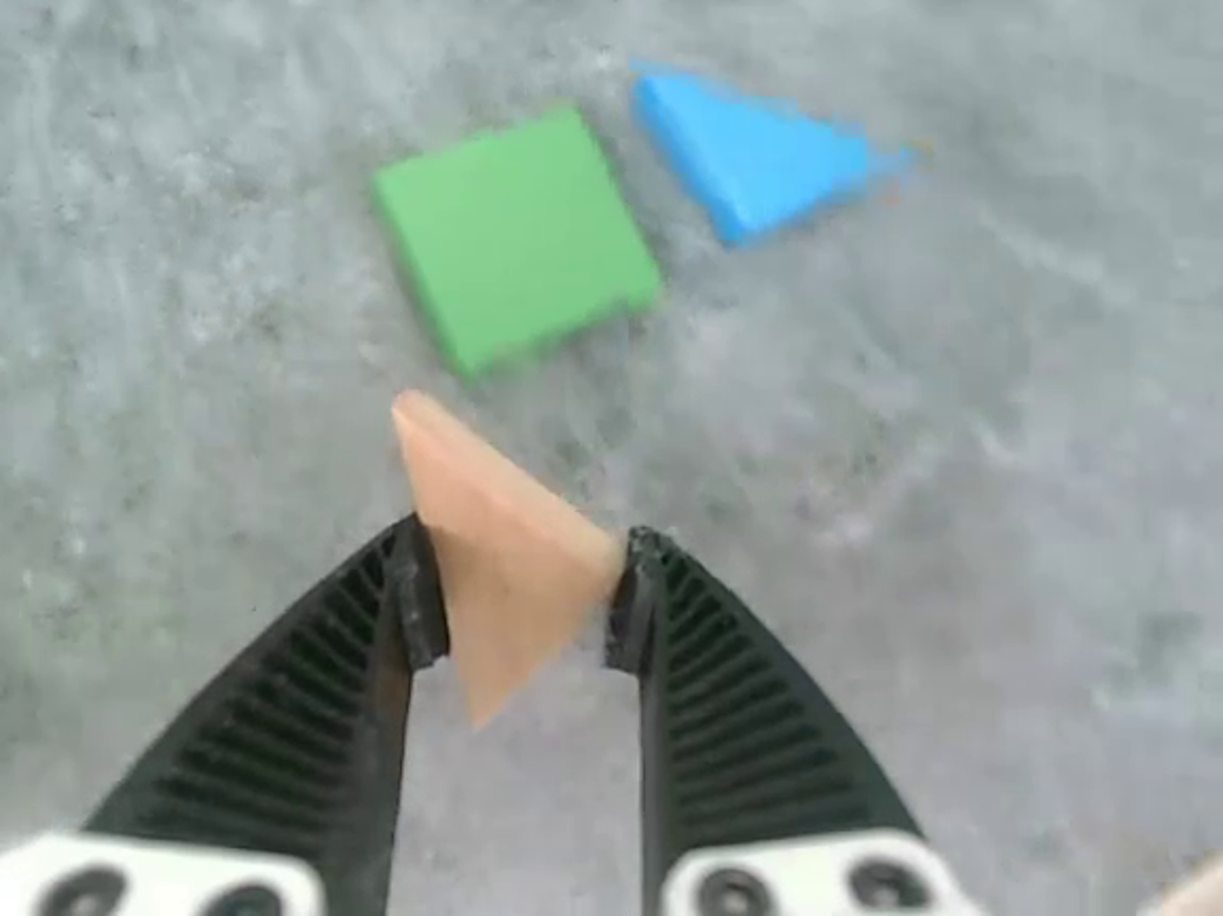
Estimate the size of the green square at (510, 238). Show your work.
True span ≈ 4.9 cm
Endpoints: (412, 277), (619, 196)
Span in pixels = √((619 - 412)² + (277 - 196)²) = 222 px
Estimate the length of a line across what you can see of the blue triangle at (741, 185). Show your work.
True span ≈ 3.2 cm
Endpoints: (719, 236), (777, 105)
Span in pixels = √((777 - 719)² + (236 - 105)²) = 143 px
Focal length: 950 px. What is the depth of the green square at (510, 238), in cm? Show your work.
Depth = focal length · true span / span in pixels = 950 · 4.9 / 222 = 21.0 cm
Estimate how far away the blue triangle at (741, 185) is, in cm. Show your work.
Depth = focal length · true span / span in pixels = 950 · 3.2 / 143 = 21.3 cm
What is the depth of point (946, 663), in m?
0.295
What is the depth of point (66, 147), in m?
0.195
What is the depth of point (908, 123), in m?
0.225
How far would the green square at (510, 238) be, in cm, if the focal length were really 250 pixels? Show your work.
Depth = focal length · true span / span in pixels = 250 · 4.9 / 222 = 5.5 cm
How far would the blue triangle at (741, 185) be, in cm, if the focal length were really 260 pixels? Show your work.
Depth = focal length · true span / span in pixels = 260 · 3.2 / 143 = 5.8 cm
